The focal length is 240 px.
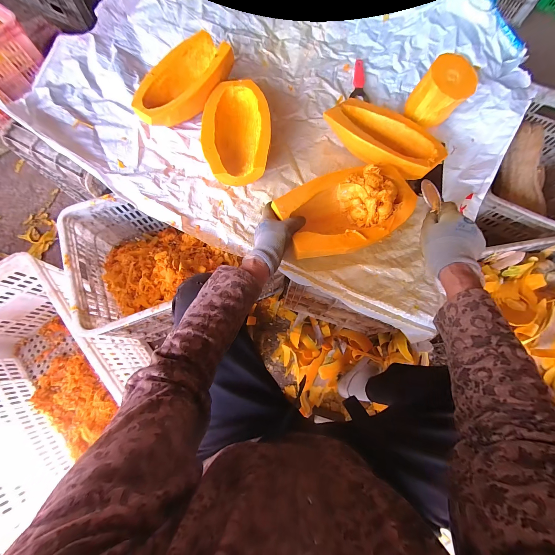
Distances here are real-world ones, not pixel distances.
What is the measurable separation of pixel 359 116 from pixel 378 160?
0.156 metres

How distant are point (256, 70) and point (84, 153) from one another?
0.501 m

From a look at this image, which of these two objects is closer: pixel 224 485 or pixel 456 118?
pixel 224 485

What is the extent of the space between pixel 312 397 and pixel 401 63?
1.000 m

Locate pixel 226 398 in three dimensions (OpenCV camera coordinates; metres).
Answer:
(-0.086, 0.200, 0.403)

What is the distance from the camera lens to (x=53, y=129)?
60.7 cm

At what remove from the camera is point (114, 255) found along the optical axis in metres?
0.741

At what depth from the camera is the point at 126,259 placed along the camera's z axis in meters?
0.719

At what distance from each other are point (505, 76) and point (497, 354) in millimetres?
791

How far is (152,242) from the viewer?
2.614ft

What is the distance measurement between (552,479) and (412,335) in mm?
337

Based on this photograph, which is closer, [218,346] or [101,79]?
[218,346]

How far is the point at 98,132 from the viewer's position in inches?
24.20

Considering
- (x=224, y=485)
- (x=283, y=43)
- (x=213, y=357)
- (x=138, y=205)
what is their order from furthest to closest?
(x=283, y=43) > (x=138, y=205) > (x=213, y=357) > (x=224, y=485)

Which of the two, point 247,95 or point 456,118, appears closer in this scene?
point 247,95

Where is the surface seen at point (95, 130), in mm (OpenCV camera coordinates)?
(-465, -375, 616)

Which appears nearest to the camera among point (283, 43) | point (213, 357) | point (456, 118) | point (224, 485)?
point (224, 485)

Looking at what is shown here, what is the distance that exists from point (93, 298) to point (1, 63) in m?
1.083

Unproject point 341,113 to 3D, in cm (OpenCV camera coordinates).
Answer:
(14.7, -38.2, 56.5)

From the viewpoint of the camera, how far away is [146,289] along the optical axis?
2.199ft

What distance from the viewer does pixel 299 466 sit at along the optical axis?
0.277 metres

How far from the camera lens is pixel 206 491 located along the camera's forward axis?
0.686 ft

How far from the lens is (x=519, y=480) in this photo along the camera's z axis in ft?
0.674
